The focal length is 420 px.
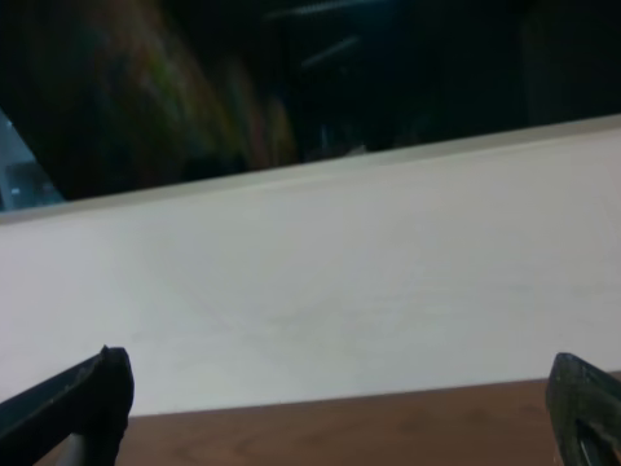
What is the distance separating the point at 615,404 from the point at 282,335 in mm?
626

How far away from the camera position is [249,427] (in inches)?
25.29

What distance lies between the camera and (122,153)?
918mm

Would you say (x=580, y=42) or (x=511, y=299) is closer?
(x=511, y=299)

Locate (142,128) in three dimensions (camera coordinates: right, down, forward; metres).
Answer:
(-0.350, -0.219, 0.903)

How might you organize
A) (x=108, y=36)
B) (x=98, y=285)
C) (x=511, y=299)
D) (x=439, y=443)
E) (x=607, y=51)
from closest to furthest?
(x=439, y=443) < (x=511, y=299) < (x=98, y=285) < (x=607, y=51) < (x=108, y=36)

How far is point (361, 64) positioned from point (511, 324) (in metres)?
0.56

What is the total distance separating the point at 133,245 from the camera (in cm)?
68.6

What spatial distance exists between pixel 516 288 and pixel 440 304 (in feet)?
0.38

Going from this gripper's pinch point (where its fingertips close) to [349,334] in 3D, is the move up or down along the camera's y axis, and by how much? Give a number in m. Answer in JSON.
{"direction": "down", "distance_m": 0.125}

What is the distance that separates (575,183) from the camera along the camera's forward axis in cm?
56.5

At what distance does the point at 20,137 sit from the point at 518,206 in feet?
3.02

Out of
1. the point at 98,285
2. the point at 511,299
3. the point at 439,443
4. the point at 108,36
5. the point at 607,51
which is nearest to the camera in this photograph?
the point at 439,443

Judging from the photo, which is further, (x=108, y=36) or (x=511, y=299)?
(x=108, y=36)

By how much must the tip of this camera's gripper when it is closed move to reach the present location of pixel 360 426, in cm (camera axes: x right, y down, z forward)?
(6.5, 24.1, 49.9)

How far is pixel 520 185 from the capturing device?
57.8cm

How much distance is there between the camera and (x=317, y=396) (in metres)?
0.68

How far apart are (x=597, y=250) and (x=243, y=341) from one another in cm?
55.3

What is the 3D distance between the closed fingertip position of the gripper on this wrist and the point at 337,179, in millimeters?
537

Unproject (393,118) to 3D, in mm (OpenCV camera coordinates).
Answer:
(171, -233, 845)

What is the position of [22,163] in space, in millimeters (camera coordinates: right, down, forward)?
(-554, -134, 844)

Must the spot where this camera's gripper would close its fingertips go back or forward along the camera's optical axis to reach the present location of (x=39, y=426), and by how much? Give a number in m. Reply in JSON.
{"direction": "back", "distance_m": 0.022}

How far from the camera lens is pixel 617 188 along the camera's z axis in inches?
21.96

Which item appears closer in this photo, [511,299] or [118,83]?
[511,299]

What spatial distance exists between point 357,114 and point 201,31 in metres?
0.36

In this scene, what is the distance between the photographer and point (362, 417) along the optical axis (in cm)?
61.4

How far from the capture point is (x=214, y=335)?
69.2 centimetres
